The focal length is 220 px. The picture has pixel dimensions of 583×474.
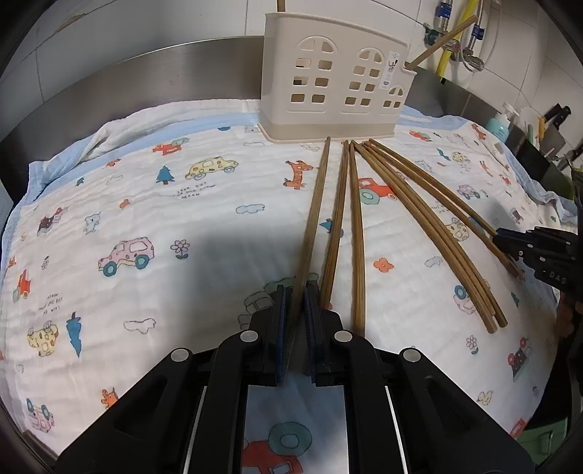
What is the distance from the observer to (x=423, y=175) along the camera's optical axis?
0.717ft

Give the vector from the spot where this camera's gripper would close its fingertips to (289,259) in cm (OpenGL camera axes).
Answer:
(-0.3, 2.0, -1.2)

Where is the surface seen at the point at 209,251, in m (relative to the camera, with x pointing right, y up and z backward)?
(-0.055, -0.010, -0.139)

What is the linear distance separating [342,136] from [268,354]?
24.7 cm

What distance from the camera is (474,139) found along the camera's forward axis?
0.388m

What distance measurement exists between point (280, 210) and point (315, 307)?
0.088 meters

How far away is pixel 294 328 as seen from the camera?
0.378 ft

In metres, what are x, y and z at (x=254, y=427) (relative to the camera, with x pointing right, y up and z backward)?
(-0.019, -0.095, -0.080)

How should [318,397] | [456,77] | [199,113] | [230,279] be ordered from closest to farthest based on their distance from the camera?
[318,397]
[230,279]
[199,113]
[456,77]

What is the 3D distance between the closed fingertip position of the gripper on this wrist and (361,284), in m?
0.043

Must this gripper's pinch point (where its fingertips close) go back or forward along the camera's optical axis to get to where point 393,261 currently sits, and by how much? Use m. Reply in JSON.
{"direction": "forward", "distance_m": 0.021}

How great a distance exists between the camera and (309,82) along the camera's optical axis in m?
0.182

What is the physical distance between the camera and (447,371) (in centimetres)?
10.2

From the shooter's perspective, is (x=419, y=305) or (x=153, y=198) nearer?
(x=419, y=305)

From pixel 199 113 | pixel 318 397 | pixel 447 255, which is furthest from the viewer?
pixel 199 113

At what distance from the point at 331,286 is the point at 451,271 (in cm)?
10.9

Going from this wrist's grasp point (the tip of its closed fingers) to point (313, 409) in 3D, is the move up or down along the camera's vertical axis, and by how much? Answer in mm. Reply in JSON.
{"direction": "down", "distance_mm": 54}

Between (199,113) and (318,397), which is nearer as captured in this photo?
(318,397)

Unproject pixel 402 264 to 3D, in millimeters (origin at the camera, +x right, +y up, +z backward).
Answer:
(79, -21, -150)

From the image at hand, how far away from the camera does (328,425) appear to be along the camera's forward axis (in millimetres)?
83

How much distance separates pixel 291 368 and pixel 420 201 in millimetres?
182

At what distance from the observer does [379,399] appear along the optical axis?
4.8cm

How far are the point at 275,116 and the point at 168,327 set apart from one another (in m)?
0.210

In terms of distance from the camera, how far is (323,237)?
6.18 inches

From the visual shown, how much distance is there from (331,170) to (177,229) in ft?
0.478

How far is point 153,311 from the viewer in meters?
0.109

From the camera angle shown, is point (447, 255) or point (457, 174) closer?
point (447, 255)
